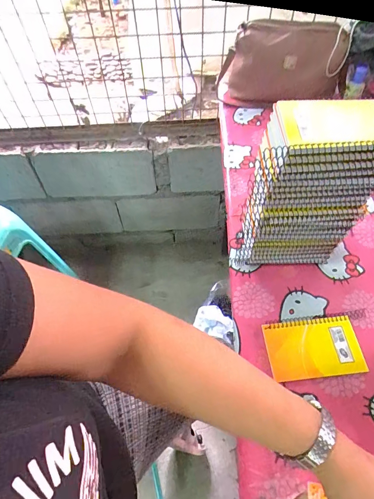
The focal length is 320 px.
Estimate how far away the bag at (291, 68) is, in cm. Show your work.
Endpoints: (224, 62), (344, 62)
True size ≈ 28.6 cm
Apparent size = 344 - 224 = 120 px
Depth = focal length * true size / apparent size = 320 * 28.6 / 120 = 76.3 cm
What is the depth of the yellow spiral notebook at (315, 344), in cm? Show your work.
Endpoints: (267, 354), (359, 344)
True size ≈ 13.5 cm
Apparent size = sqrt((359 - 267)^2 + (354 - 344)^2) = 93 px
Depth = focal length * true size / apparent size = 320 * 13.5 / 93 = 46.5 cm
